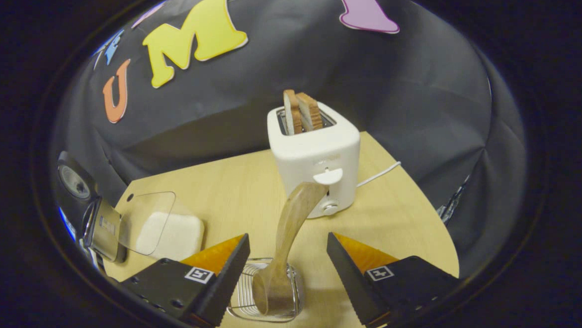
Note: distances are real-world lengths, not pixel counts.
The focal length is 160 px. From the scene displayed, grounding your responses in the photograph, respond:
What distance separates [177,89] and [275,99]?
0.284 meters

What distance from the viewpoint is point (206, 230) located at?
0.891 ft

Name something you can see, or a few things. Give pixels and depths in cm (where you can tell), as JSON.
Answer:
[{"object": "white container", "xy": [168, 234]}, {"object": "wire chopstick holder", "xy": [248, 293]}, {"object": "toaster", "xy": [317, 156], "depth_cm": 18.5}]

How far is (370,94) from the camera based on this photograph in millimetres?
334

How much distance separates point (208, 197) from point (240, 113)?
0.823ft

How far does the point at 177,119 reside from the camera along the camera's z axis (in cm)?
38.3

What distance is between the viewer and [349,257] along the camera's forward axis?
90mm

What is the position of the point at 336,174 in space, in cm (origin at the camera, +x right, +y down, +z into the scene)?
(5.6, 1.4, 19.3)

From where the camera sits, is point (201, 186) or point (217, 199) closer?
point (217, 199)

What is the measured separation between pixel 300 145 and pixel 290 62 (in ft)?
0.763

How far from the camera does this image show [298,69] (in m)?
0.290

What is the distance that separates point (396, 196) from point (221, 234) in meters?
0.339

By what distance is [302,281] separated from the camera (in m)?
0.170

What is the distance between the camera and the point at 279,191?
337 mm

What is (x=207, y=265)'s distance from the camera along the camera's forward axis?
7.5 cm

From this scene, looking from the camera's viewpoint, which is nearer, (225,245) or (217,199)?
(225,245)

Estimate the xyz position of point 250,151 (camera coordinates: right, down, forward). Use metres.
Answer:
(-0.123, -0.047, 0.486)

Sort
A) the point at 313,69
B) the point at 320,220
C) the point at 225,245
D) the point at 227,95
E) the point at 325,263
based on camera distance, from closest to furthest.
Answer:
1. the point at 225,245
2. the point at 325,263
3. the point at 320,220
4. the point at 313,69
5. the point at 227,95
